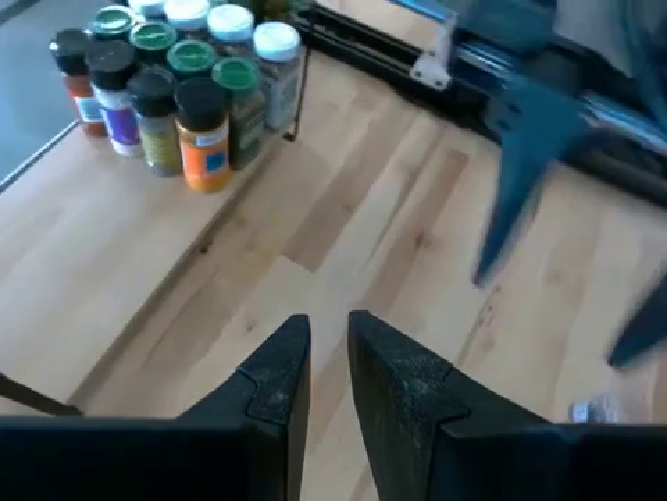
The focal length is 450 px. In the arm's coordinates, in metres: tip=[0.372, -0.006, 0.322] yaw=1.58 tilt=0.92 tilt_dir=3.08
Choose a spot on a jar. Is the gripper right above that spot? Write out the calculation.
Jar: pixel (200, 96)
Spot straight below the gripper: (259, 480)
Offset right in the image ≈ -0.066 m
Offset up in the image ≈ 0.278 m
Image right, in the arm's axes = (cos(yaw), sin(yaw)) = (cos(1.58), sin(1.58)) = (-0.009, 1.000)
Image up, in the arm's axes = (-sin(yaw), cos(yaw)) = (-1.000, -0.009)
Move = offset right × image right + offset up × image up = -0.066 × (-0.009, 1.000) + 0.278 × (-1.000, -0.009) = (-0.277, -0.069) m
Goal = tip + move = (0.372, -0.006) + (-0.277, -0.069) = (0.095, -0.075) m
Length of the move = √((-0.277)² + (-0.069)²) = 0.285 m
Lined up (within 0.02 m)? 0.285 ≥ 0.02, so no
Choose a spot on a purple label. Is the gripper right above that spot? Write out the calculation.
Purple label: pixel (120, 120)
Spot straight below the gripper: (259, 480)
Offset right in the image ≈ -0.151 m
Offset up in the image ≈ 0.302 m
Image right, in the arm's axes = (cos(yaw), sin(yaw)) = (cos(1.58), sin(1.58)) = (-0.009, 1.000)
Image up, in the arm's axes = (-sin(yaw), cos(yaw)) = (-1.000, -0.009)
Move = offset right × image right + offset up × image up = -0.151 × (-0.009, 1.000) + 0.302 × (-1.000, -0.009) = (-0.301, -0.154) m
Goal = tip + move = (0.372, -0.006) + (-0.301, -0.154) = (0.071, -0.160) m
Length of the move = √((-0.301)² + (-0.154)²) = 0.338 m
Lined up (within 0.02 m)? 0.338 ≥ 0.02, so no
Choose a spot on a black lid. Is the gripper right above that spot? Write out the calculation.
Black lid: pixel (110, 54)
Spot straight below the gripper: (259, 480)
Offset right in the image ≈ -0.151 m
Offset up in the image ≈ 0.321 m
Image right, in the arm's axes = (cos(yaw), sin(yaw)) = (cos(1.58), sin(1.58)) = (-0.009, 1.000)
Image up, in the arm's axes = (-sin(yaw), cos(yaw)) = (-1.000, -0.009)
Move = offset right × image right + offset up × image up = -0.151 × (-0.009, 1.000) + 0.321 × (-1.000, -0.009) = (-0.320, -0.154) m
Goal = tip + move = (0.372, -0.006) + (-0.320, -0.154) = (0.052, -0.160) m
Length of the move = √((-0.320)² + (-0.154)²) = 0.355 m
Lined up (within 0.02 m)? 0.355 ≥ 0.02, so no
